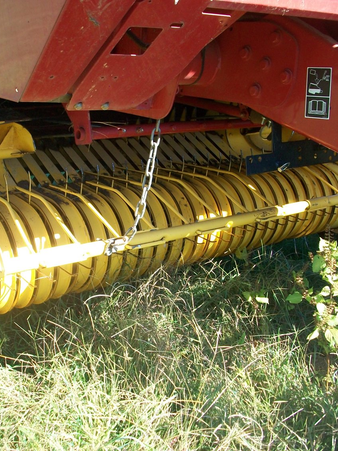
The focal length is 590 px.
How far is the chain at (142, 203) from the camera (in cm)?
165.1
